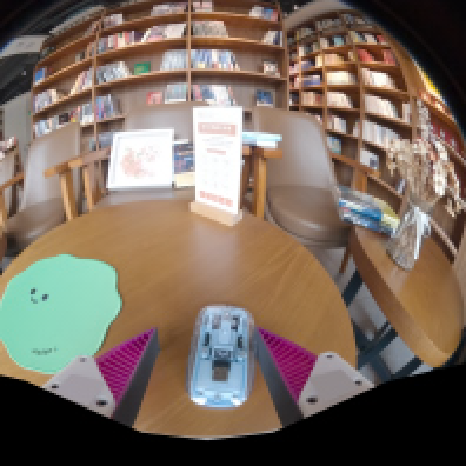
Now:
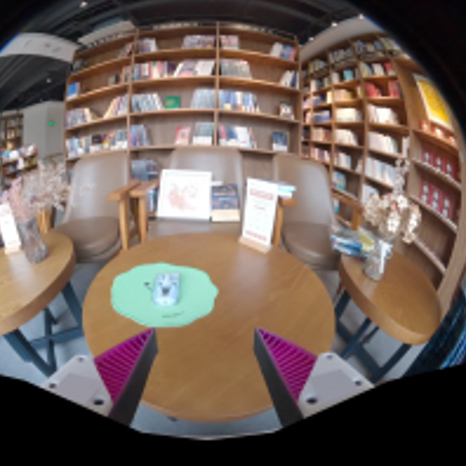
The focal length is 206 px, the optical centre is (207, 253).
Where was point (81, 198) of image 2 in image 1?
[35, 182]
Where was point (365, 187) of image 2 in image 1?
[364, 152]
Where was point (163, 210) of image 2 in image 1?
[116, 180]
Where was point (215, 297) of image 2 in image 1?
[112, 321]
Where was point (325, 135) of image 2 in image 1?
[317, 99]
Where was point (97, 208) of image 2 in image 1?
[51, 189]
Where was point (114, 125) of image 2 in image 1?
[80, 101]
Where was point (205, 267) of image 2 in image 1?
[118, 258]
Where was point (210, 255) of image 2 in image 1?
[136, 235]
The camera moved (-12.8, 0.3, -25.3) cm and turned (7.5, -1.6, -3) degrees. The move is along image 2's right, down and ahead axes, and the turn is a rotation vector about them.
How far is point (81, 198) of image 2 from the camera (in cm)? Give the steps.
Same point in image 1: (35, 182)
Lens distortion: too large to triangulate
Estimated depth: about 115.5 cm
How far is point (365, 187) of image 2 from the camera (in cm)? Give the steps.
Same point in image 1: (364, 152)
Lens distortion: too large to triangulate
Estimated depth: about 186.0 cm
